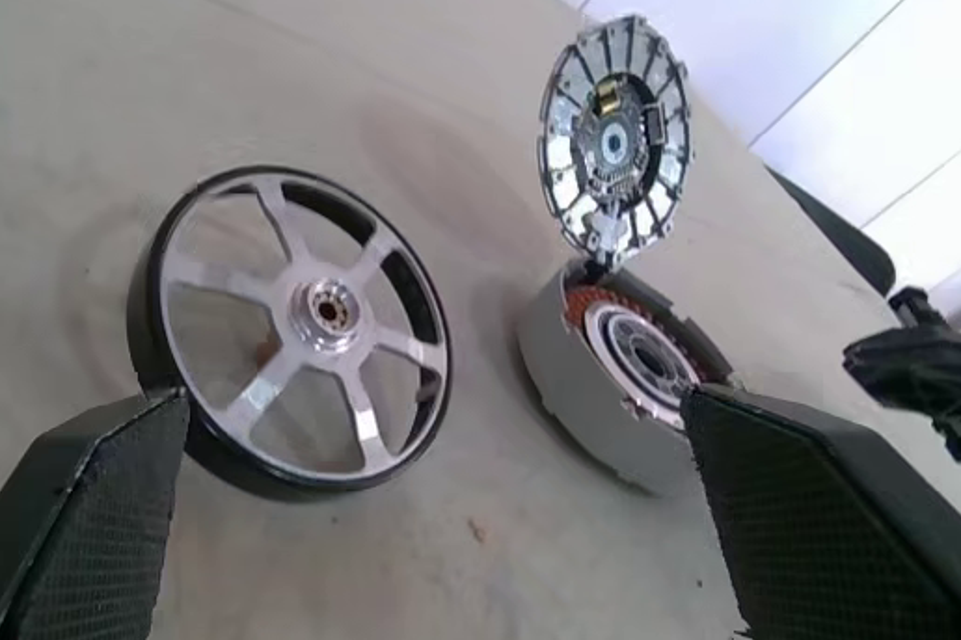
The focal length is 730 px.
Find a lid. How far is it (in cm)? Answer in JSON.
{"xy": [613, 146], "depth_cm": 28.7}
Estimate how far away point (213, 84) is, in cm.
26.9
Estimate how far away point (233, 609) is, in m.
0.145
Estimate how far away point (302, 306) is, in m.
0.171
